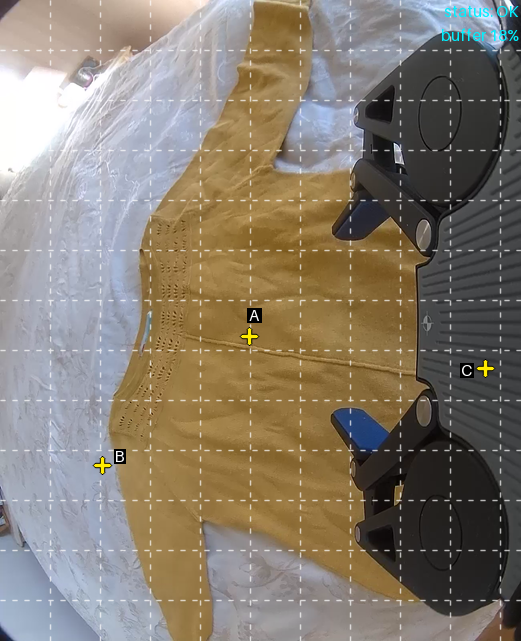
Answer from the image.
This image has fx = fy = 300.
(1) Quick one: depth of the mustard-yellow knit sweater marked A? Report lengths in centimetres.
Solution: 29.4cm
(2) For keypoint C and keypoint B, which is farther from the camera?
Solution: Keypoint B
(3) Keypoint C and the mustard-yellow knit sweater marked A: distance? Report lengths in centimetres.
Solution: 25.7cm
